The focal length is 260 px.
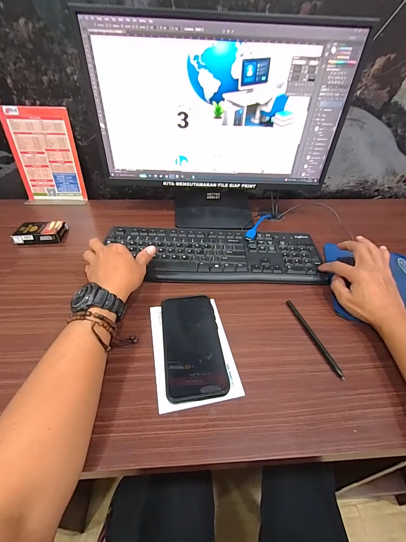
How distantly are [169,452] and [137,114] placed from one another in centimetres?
56.5

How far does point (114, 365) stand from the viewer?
0.348m

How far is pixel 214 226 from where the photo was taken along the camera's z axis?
22.88 inches

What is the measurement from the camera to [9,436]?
0.218 m

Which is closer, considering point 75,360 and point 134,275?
point 75,360

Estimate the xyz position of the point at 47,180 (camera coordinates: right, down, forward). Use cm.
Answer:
(-40.3, -23.4, 66.3)

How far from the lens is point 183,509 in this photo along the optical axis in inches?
17.50

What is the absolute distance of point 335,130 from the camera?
528 mm

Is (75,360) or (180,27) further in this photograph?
(180,27)

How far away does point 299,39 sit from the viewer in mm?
441

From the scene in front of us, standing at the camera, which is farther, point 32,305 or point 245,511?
point 245,511

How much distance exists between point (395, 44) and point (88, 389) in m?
0.852

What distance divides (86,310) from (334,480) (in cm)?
58.4

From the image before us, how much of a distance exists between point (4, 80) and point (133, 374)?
66.5cm

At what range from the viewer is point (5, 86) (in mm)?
550

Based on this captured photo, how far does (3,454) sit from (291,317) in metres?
0.380

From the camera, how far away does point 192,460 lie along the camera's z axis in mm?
274

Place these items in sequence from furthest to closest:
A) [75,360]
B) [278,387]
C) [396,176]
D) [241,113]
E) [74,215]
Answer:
[396,176] > [74,215] > [241,113] > [278,387] > [75,360]

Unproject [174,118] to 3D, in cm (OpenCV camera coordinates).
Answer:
(-5.7, -30.4, 51.1)

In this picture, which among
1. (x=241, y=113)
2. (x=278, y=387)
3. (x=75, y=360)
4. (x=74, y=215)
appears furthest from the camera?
(x=74, y=215)

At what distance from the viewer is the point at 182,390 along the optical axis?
0.314 m

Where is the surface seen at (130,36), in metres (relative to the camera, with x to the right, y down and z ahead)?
(-0.123, -0.396, 0.433)

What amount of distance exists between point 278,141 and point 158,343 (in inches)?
18.63
